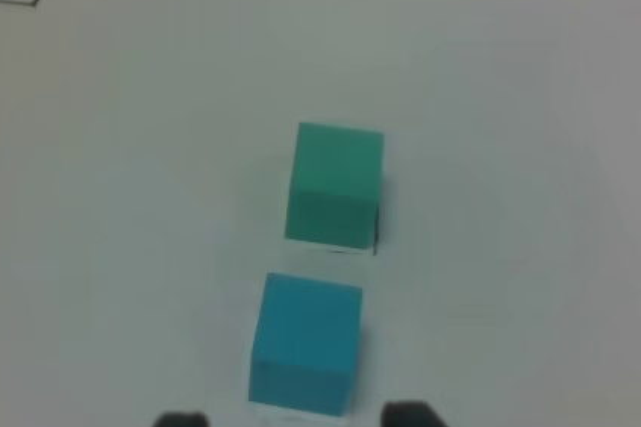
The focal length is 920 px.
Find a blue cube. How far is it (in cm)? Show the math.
Pixel: (305, 341)
Edges: (297, 409), (317, 281)
Apparent span = sqrt((317 - 297)^2 + (409 - 281)^2) = 130 px
Actual span ≈ 5.4 cm
Depth = focal length * actual span / apparent span = 920 * 5.4 / 130 = 38.2 cm
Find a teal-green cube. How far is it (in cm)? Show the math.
Pixel: (335, 182)
Edges: (329, 244), (343, 127)
Apparent span = sqrt((343 - 329)^2 + (244 - 127)^2) = 118 px
Actual span ≈ 5.6 cm
Depth = focal length * actual span / apparent span = 920 * 5.6 / 118 = 43.7 cm
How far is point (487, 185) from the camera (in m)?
0.473
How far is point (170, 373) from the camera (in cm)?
39.7
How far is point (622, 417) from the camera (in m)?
0.395
